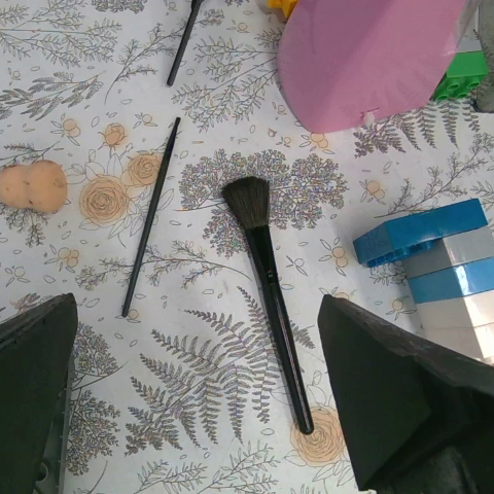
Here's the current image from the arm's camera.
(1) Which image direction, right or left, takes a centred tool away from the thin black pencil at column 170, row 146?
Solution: right
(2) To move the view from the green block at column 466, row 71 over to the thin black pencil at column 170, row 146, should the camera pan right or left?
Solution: left
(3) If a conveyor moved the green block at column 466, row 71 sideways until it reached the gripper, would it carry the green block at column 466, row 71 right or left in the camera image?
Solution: left
